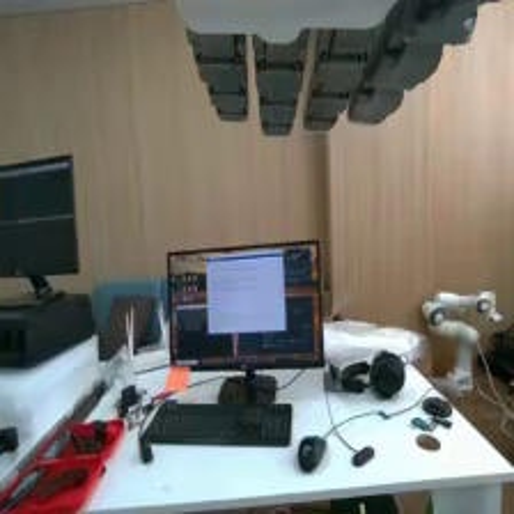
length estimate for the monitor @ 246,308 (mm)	524
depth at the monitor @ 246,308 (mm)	1089
